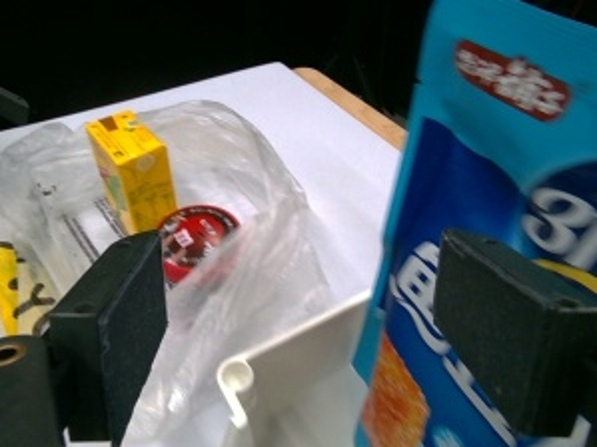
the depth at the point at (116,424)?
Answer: About 69 mm
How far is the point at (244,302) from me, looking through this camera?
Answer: About 249 mm
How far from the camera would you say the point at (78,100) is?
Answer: About 1080 mm
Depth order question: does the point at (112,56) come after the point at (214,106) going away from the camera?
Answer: Yep
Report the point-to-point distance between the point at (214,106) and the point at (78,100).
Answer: About 887 mm
